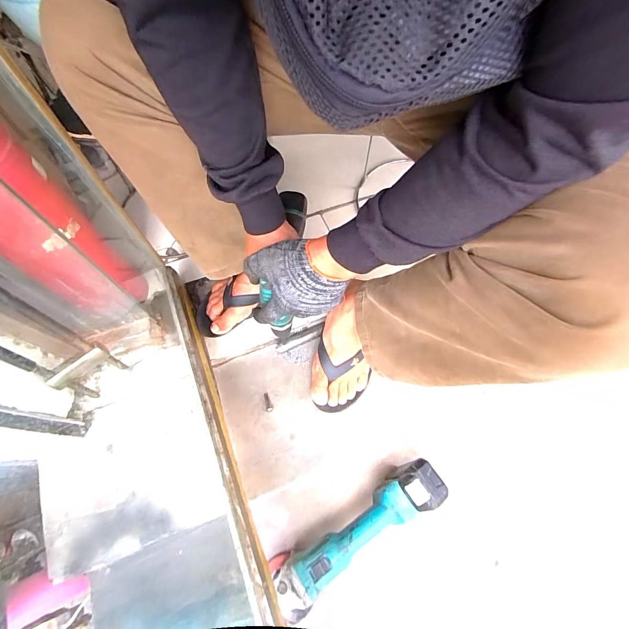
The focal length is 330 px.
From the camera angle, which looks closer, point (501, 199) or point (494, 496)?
point (501, 199)

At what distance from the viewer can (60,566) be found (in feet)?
1.748

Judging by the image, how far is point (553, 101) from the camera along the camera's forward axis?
0.589 feet

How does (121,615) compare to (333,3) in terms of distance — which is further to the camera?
(121,615)

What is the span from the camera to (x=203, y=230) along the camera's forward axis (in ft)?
1.728

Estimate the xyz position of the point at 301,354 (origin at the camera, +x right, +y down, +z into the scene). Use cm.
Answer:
(-2.9, 8.1, 68.1)

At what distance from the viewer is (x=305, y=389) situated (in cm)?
65.6

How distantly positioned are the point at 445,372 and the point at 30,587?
2.730 feet

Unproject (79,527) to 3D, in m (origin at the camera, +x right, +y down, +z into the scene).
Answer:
(-0.400, 0.360, 0.554)

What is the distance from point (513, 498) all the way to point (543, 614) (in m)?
0.294

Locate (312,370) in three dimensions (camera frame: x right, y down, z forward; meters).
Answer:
(-0.005, 0.105, 0.631)

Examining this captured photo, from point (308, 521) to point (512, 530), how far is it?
806 mm

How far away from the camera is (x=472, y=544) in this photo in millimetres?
1090

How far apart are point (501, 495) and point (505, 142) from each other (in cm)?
130.7

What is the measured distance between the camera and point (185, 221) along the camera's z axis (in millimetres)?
502

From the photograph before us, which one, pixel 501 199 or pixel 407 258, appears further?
pixel 407 258

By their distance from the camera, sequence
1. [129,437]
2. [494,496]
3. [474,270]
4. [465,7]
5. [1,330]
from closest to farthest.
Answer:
[465,7] → [474,270] → [1,330] → [129,437] → [494,496]

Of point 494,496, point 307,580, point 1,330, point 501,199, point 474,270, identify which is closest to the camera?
point 501,199

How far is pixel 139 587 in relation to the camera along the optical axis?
1.971 ft

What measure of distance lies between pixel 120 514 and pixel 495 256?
0.685 metres

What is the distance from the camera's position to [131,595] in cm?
59.8

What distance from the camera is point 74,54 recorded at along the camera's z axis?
313 mm

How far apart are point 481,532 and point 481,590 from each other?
152 mm
